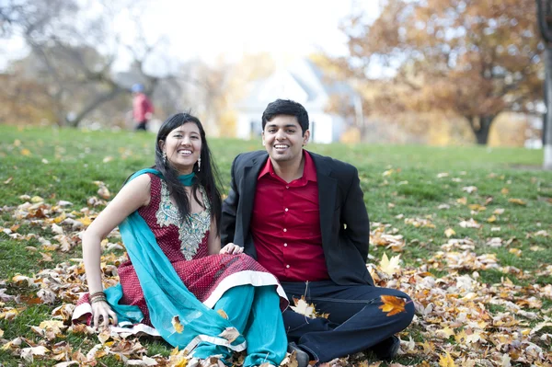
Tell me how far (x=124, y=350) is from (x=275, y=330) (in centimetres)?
93

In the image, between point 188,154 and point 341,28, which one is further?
point 341,28

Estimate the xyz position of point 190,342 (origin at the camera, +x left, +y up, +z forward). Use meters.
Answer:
(0.52, -0.98, 3.57)

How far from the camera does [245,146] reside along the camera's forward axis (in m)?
13.4

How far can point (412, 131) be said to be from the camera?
142ft

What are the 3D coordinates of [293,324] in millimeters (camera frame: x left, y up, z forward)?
(-122, -956, 3953)

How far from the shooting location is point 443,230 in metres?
7.16

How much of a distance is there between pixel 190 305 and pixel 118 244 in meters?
2.40

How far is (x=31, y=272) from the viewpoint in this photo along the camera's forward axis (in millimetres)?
4773

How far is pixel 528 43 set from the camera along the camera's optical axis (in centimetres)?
2620

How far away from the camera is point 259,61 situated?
62438mm

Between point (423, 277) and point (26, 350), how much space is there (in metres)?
3.86

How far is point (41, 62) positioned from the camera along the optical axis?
3531 centimetres

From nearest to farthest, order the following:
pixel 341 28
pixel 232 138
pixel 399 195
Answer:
pixel 399 195
pixel 232 138
pixel 341 28

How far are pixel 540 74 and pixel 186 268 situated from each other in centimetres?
2810

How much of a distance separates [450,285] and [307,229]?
2215mm

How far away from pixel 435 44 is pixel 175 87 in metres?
18.2

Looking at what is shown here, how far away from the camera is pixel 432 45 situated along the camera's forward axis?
28.0 meters

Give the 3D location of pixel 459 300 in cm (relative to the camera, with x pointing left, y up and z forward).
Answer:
(-166, -106, 527)

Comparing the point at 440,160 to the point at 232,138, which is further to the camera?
the point at 232,138

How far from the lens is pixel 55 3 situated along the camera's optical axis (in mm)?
27844

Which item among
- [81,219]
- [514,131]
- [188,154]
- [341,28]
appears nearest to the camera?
[188,154]
